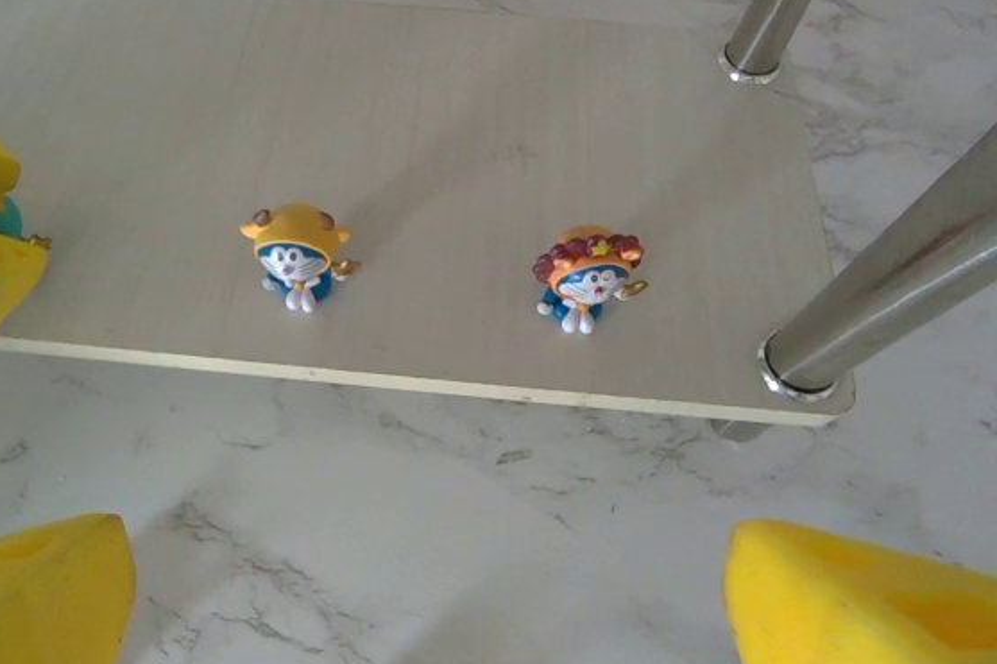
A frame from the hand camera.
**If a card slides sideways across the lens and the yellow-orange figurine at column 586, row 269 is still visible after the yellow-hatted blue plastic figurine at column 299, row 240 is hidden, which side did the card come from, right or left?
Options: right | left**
left

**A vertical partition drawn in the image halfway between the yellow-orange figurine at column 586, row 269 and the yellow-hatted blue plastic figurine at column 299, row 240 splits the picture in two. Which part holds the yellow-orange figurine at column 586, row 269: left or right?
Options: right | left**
right

